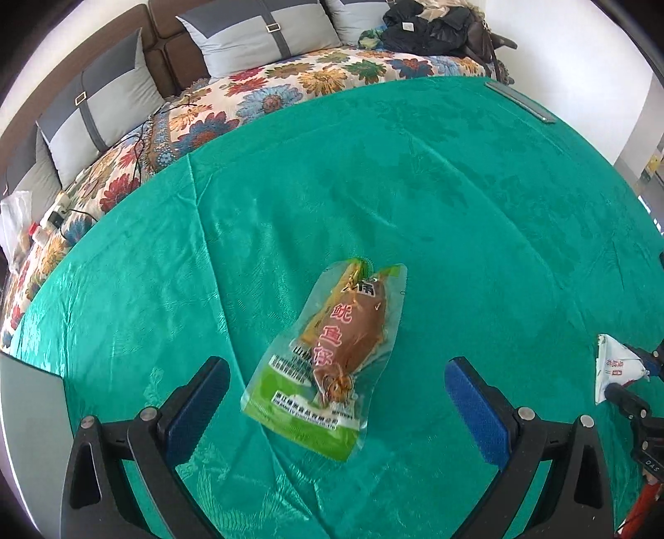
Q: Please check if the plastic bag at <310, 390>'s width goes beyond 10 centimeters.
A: nope
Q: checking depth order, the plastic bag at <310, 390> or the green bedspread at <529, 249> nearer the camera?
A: The plastic bag is closer.
